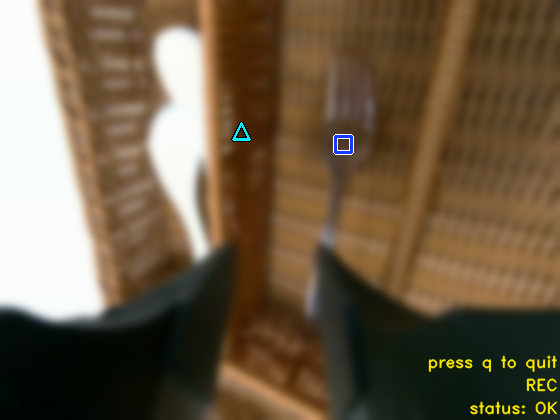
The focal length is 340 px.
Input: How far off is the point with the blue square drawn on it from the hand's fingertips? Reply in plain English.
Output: From the end effector fingertips to the point with the blue square drawn on it it is 2.5 inches.
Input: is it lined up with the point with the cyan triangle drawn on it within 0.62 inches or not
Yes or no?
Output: No
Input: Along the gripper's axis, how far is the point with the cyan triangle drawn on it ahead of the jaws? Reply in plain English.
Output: The point with the cyan triangle drawn on it lies ahead of the gripper tips, along the gripper axis, by 2.0 inches.
